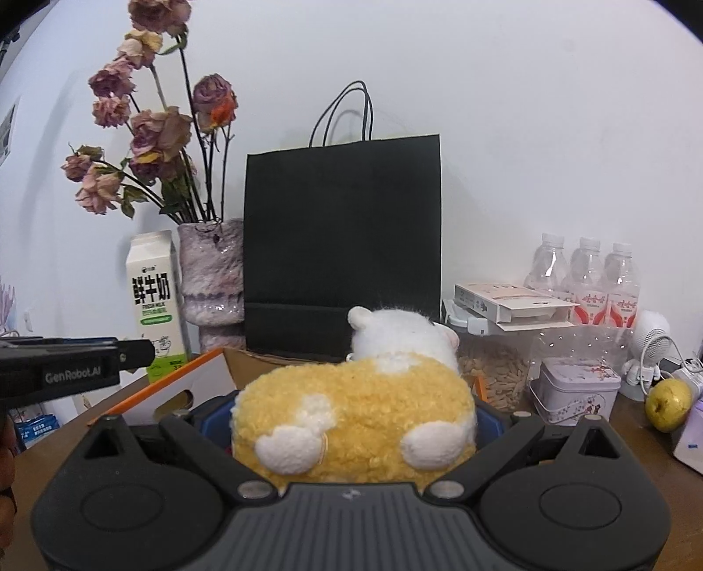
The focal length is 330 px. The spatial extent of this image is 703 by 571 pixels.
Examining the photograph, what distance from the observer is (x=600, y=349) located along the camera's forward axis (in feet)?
1.203

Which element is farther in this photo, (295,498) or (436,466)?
(436,466)

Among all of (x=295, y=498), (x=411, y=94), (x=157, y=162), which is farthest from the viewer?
(x=411, y=94)

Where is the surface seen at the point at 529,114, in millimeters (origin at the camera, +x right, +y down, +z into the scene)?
(254, -293, 353)

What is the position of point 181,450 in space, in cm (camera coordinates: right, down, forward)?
(-4.2, 3.2, 6.7)

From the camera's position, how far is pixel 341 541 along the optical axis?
42mm

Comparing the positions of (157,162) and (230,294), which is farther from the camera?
(230,294)

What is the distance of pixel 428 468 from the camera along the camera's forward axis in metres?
0.082

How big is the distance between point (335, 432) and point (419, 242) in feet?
0.930

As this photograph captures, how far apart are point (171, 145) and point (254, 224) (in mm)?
153

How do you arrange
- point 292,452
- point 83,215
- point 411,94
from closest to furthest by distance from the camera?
point 292,452, point 411,94, point 83,215

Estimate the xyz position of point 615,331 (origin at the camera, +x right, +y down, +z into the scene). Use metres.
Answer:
(0.373, 0.020, 0.353)

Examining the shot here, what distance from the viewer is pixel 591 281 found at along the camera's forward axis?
1.223 ft

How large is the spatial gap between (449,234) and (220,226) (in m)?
0.313

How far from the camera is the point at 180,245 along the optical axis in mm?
413

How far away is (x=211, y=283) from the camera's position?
411mm

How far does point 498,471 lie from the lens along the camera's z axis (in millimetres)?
60

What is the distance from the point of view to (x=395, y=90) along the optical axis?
395mm

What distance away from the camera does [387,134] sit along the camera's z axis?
1.378ft

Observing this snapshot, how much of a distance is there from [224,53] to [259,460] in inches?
26.64

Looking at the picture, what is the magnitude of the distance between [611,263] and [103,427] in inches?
21.51

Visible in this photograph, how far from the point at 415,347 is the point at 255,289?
323mm

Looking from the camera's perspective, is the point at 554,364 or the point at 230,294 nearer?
the point at 554,364
